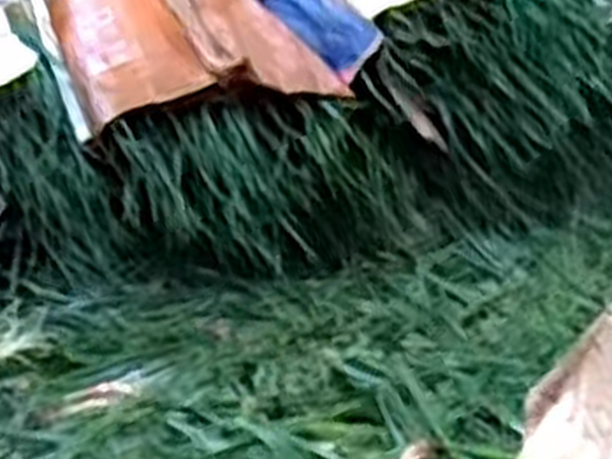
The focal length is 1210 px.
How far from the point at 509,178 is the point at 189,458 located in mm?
873

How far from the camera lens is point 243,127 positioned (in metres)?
1.698

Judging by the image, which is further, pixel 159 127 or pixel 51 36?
pixel 51 36

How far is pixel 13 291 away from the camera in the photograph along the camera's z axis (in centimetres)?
167.3

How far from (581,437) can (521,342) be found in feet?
2.387

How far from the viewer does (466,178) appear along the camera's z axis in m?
1.852

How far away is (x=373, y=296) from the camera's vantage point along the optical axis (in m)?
1.718

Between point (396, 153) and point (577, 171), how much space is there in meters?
0.302

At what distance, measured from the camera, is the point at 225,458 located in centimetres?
115.5

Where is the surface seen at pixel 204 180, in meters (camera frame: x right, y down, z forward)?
(-0.140, -0.068, 1.675)

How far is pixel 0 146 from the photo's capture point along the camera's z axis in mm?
1667

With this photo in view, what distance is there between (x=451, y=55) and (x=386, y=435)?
2.461ft

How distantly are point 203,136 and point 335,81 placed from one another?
20.6 centimetres

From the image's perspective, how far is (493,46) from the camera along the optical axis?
183.9 cm

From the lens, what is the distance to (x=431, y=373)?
145.3 cm

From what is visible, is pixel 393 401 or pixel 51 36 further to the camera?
pixel 51 36

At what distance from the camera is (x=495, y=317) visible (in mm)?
1679

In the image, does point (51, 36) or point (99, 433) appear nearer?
point (99, 433)

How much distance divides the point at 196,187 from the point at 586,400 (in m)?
0.827

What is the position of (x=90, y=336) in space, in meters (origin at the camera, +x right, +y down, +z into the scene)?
(-0.274, 0.136, 1.524)

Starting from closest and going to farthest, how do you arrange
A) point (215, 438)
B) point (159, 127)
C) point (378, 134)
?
point (215, 438)
point (159, 127)
point (378, 134)

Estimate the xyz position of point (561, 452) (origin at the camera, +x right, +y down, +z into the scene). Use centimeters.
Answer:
(19.4, 17.0, 91.9)

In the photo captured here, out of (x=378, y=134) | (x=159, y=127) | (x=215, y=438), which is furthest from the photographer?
(x=378, y=134)
